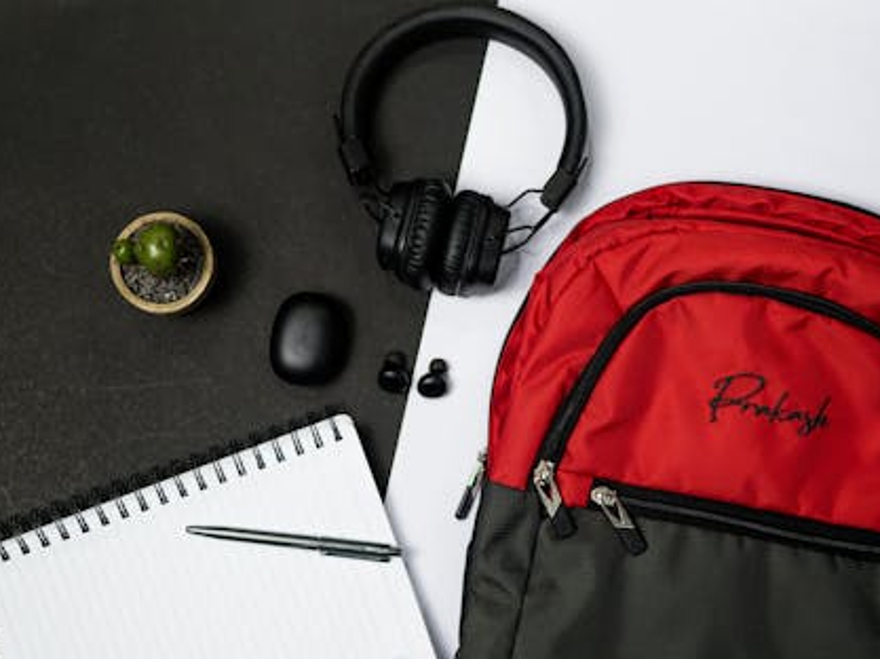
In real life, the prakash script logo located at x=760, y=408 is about 0.07 m long.
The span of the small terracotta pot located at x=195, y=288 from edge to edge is 0.07 m.
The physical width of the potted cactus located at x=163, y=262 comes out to 0.07 m.
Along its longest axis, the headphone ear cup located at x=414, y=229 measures 0.06 m.
